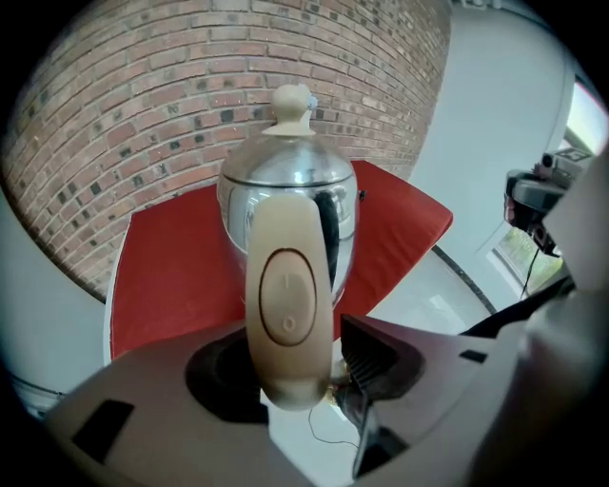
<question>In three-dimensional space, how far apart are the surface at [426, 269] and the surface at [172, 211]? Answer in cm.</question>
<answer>182.6 centimeters</answer>
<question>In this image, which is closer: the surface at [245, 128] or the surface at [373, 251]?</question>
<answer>the surface at [373, 251]</answer>
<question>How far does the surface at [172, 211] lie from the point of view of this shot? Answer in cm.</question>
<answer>35.6 centimeters</answer>
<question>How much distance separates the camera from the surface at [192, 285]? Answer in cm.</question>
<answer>21.9 centimeters</answer>
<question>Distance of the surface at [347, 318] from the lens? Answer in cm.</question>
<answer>9.0 centimeters</answer>
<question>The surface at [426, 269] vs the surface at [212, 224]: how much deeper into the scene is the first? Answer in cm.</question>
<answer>82.1 centimeters</answer>
